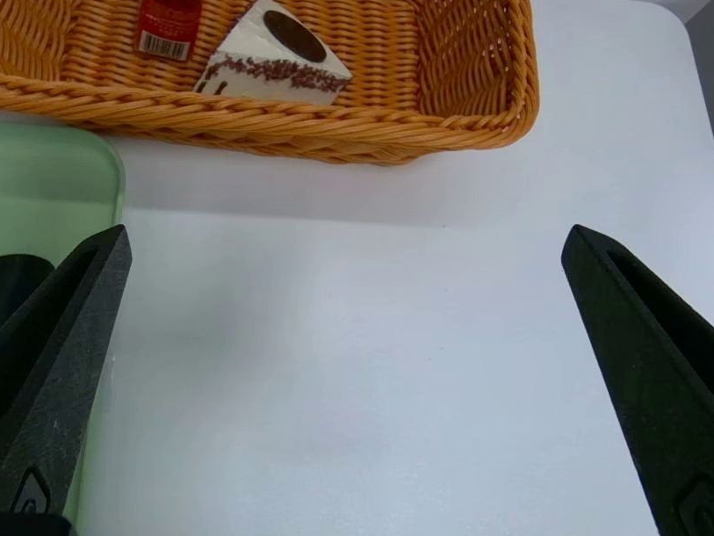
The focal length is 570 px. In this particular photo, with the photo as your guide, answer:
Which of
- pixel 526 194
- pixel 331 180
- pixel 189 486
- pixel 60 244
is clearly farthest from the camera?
pixel 526 194

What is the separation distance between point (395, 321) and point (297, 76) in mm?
147

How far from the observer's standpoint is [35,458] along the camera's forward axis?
7.1 centimetres

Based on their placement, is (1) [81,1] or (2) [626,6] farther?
(2) [626,6]

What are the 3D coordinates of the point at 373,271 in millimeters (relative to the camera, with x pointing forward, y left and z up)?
(345, -9, -2)

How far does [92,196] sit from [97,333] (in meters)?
0.25

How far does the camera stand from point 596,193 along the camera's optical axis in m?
0.40

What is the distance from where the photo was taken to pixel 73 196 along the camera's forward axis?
1.022 ft

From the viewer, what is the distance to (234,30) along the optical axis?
27.1 cm

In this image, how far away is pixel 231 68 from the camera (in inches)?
10.57

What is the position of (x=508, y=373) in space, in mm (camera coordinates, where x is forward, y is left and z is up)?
(342, -87, -62)

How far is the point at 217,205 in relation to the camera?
13.18 inches

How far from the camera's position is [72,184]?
12.35 inches

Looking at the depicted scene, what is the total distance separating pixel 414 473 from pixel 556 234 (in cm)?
17.9

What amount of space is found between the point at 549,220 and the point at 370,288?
0.433ft

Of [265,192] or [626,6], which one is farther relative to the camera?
[626,6]

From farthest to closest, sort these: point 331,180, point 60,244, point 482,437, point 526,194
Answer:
point 526,194 > point 331,180 > point 482,437 > point 60,244

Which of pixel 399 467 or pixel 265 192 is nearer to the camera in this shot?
pixel 399 467

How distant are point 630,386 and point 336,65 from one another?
0.877ft

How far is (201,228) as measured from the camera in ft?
1.08

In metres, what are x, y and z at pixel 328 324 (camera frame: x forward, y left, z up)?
(0.326, 0.017, -0.032)

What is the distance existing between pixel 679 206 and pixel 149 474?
1.246 feet

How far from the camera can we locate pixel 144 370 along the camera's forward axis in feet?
0.96
